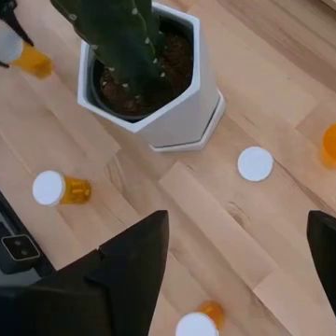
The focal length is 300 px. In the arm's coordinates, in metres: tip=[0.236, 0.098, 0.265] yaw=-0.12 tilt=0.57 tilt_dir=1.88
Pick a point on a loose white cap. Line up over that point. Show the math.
Loose white cap: at (255, 165)
Going straight down, the gripper lands at: (280, 218)
Error right in the image ≈ -0.029 m
Error up in the image ≈ 0.068 m
Image right, in the arm's axes = (cos(yaw), sin(yaw)) = (cos(-0.12), sin(-0.12)) = (0.993, -0.120)
Image up, in the arm's axes = (-sin(yaw), cos(yaw)) = (0.120, 0.993)
Move = error right · image right + error up · image up = -0.029 · (0.993, -0.120) + 0.068 · (0.120, 0.993) = (-0.021, 0.071) m
New position = tip + move = (0.236, 0.098) + (-0.021, 0.071) = (0.215, 0.169) m
Length of the move = √((-0.021)² + 0.071²) = 0.074 m
Already lined up (within 0.02 m)? 0.074 ≥ 0.02, so no
